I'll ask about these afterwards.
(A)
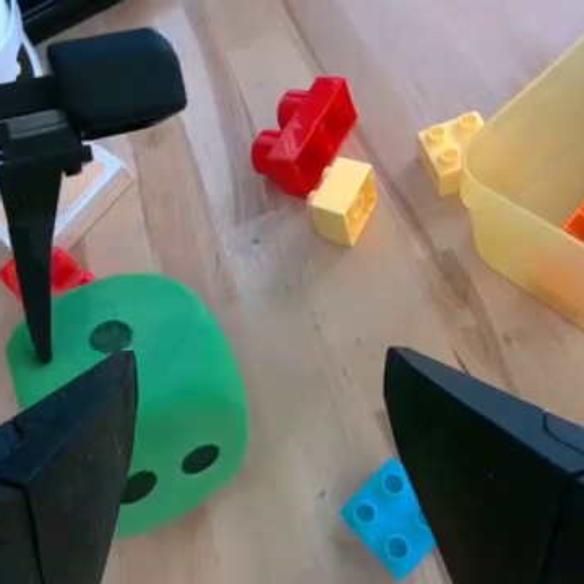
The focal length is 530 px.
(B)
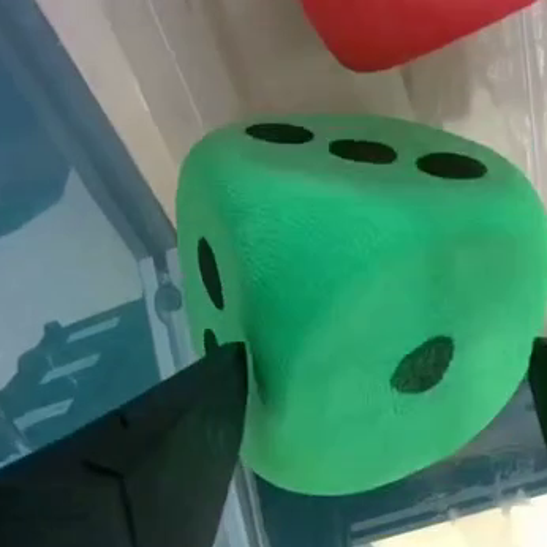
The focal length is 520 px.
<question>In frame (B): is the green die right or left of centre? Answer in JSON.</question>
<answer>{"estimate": "right"}</answer>
